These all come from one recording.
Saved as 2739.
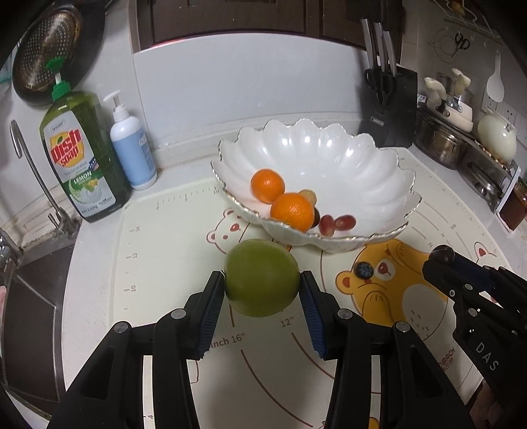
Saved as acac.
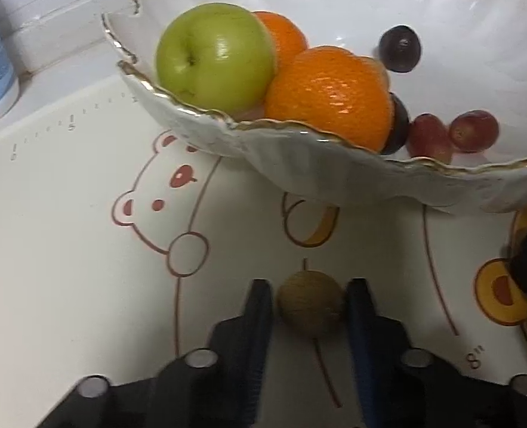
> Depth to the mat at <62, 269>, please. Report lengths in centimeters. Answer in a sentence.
Its depth is about 15.0 centimetres.
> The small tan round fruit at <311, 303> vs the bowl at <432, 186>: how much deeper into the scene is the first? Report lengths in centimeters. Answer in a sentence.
The small tan round fruit at <311, 303> is 2.3 centimetres farther back.
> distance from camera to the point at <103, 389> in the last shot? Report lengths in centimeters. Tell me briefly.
Roughly 7.2 centimetres from the viewpoint.
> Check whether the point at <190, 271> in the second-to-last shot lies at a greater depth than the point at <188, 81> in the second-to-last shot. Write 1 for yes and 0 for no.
0
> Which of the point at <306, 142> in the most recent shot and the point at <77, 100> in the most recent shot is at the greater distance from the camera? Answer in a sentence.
It would be the point at <77, 100> in the most recent shot.
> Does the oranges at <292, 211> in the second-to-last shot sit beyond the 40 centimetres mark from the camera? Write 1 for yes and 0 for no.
0
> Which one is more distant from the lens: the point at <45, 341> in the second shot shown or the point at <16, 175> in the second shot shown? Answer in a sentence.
That would be the point at <16, 175> in the second shot shown.
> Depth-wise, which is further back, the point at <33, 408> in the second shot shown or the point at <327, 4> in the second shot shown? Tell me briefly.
Probably the point at <327, 4> in the second shot shown.
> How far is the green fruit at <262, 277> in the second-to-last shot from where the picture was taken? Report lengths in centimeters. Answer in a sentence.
It's roughly 9.7 centimetres from the lens.
